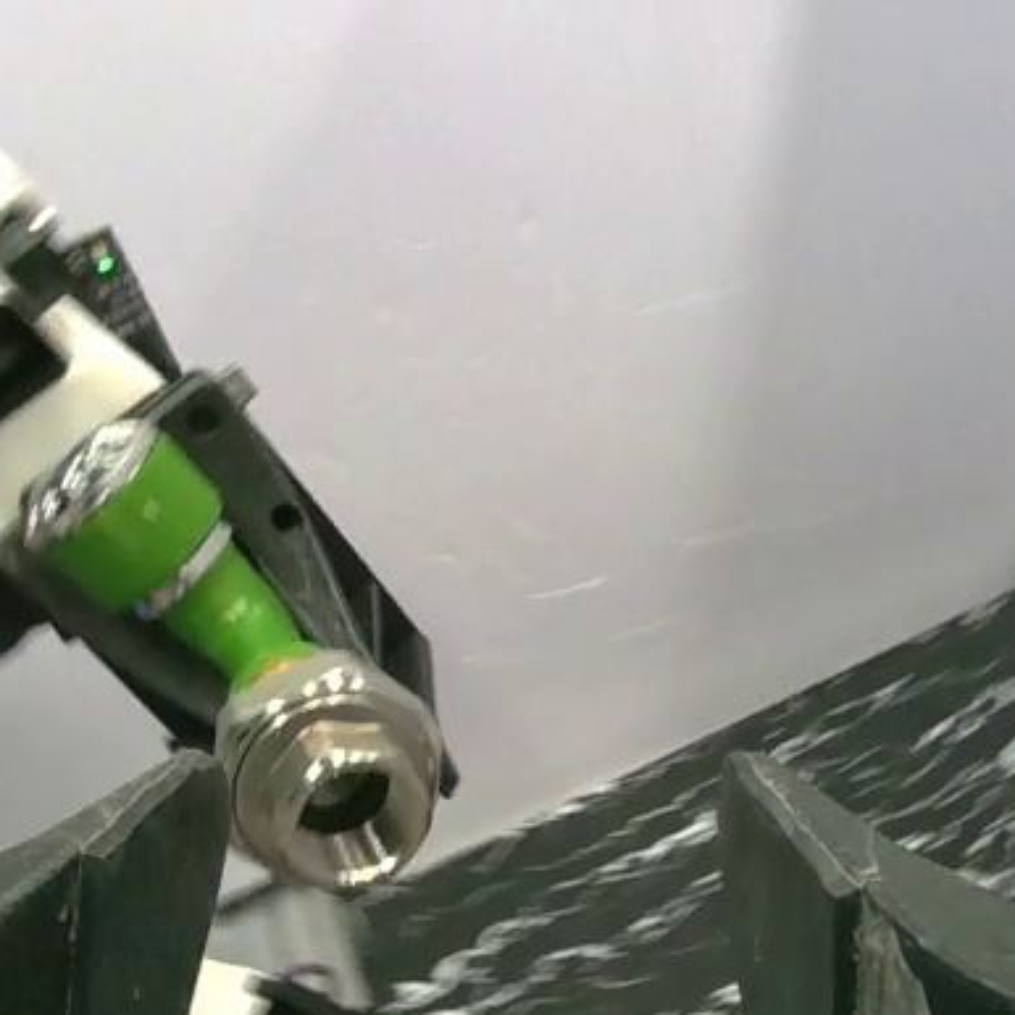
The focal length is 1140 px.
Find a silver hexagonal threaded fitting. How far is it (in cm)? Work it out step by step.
Location: (324, 734)
Edge pixels: (312, 655), (354, 888)
Size in pixels = sqrt((354 - 312)**2 + (888 - 655)**2) = 237 px
True size ~ 4.2 cm
Depth = focal length * true size / size in pixels = 1140 * 4.2 / 237 = 20.2 cm
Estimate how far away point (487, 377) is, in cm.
80.1
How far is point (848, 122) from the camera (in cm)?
80.8
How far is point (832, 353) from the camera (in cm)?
88.0
